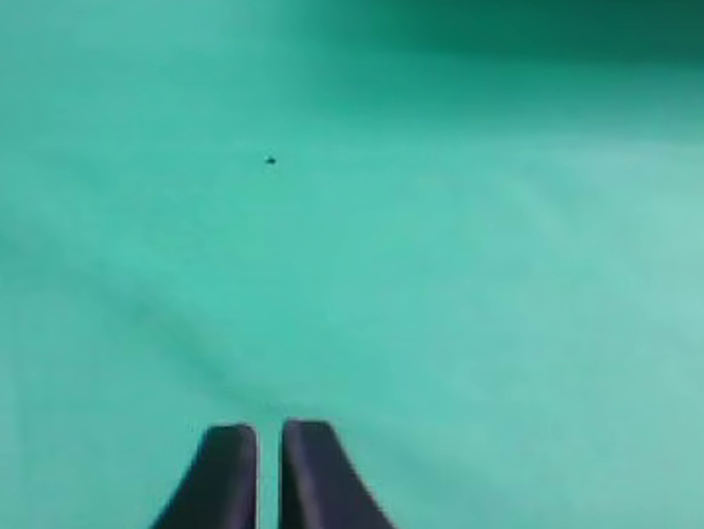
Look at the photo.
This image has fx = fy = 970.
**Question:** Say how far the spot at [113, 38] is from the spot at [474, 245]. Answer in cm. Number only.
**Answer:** 21.1

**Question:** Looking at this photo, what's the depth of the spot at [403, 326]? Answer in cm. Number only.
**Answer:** 31.7

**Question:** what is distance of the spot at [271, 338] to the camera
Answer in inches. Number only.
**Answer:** 12.2

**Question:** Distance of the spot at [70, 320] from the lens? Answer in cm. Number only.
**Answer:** 30.9

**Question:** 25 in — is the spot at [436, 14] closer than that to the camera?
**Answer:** yes

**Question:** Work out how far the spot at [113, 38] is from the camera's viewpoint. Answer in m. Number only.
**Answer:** 0.451

